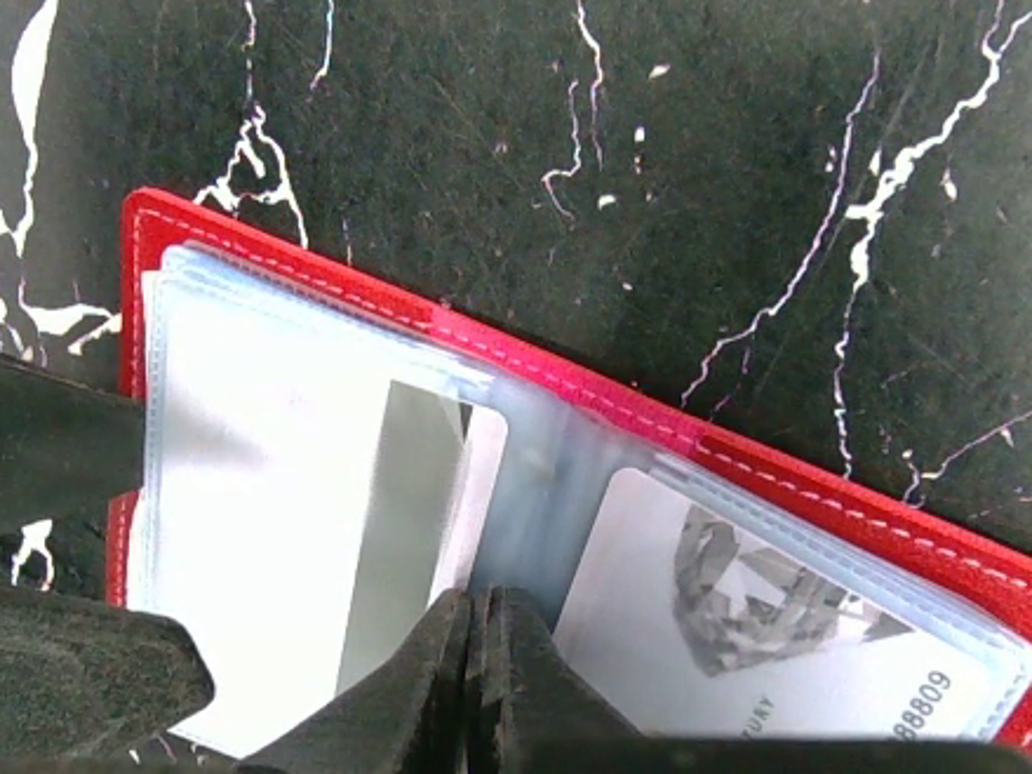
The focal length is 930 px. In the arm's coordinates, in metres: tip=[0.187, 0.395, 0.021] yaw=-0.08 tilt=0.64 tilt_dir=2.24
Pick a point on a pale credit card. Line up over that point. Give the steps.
Pale credit card: at (694, 622)
Going straight down, the gripper lands at: (492, 588)
Gap right in the image: about 0.036 m
Gap up in the image: about 0.009 m (as if seen from straight overhead; perspective puts the point's pixel below the landing spot)
Image right, in the arm's axes = (cos(yaw), sin(yaw)) = (cos(-0.08), sin(-0.08)) = (0.997, -0.080)
Image up, in the arm's axes = (-sin(yaw), cos(yaw)) = (0.080, 0.997)
Move = gap right * image right + gap up * image up = 0.036 * (0.997, -0.080) + 0.009 * (0.080, 0.997) = (0.037, 0.006) m
New position = tip + move = (0.187, 0.395) + (0.037, 0.006) = (0.224, 0.401) m
Distance to move = sqrt(0.037^2 + 0.006^2) = 0.037 m
Lined up already (within 0.02 m)? 0.037 >= 0.02, so no
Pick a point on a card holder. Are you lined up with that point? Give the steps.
Card holder: at (276, 363)
Going straight down, the gripper lands at: (492, 588)
Gap right in the image: about -0.032 m
Gap up in the image: about 0.037 m
Image right, in the arm's axes = (cos(yaw), sin(yaw)) = (cos(-0.08), sin(-0.08)) = (0.997, -0.080)
Image up, in the arm's axes = (-sin(yaw), cos(yaw)) = (0.080, 0.997)
Move = gap right * image right + gap up * image up = -0.032 * (0.997, -0.080) + 0.037 * (0.080, 0.997) = (-0.029, 0.039) m
New position = tip + move = (0.187, 0.395) + (-0.029, 0.039) = (0.158, 0.434) m
Distance to move = sqrt((-0.029)^2 + 0.039^2) = 0.049 m
Lined up (within 0.02 m)? 0.049 >= 0.02, so no
